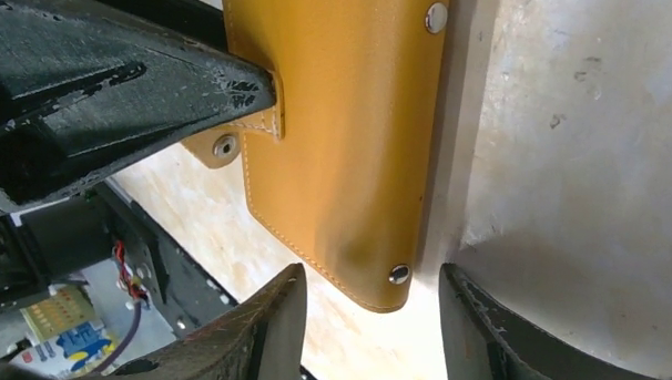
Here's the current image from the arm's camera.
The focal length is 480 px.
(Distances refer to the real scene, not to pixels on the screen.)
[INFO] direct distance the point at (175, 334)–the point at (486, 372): 40.8 centimetres
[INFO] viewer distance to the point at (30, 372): 3.8 centimetres
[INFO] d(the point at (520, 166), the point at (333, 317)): 13.0 centimetres
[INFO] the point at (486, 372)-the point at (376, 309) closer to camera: The point at (486, 372)
